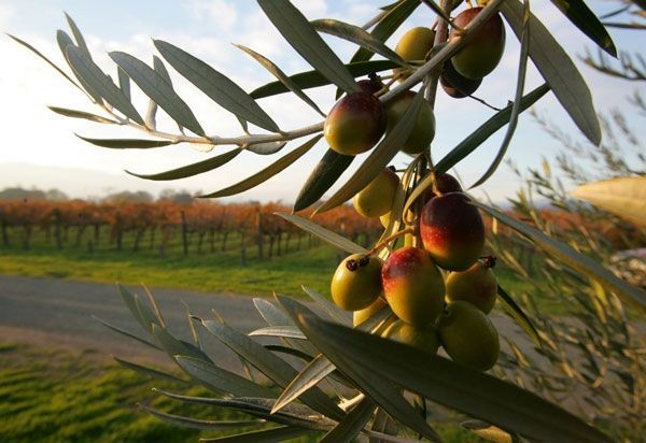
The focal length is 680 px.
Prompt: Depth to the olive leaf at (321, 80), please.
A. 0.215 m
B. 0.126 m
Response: A

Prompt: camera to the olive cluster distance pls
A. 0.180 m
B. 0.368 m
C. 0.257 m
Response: A

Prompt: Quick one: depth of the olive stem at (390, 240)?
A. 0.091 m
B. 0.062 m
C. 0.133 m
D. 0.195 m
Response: D

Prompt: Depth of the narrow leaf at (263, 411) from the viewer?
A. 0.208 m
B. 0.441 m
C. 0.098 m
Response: A

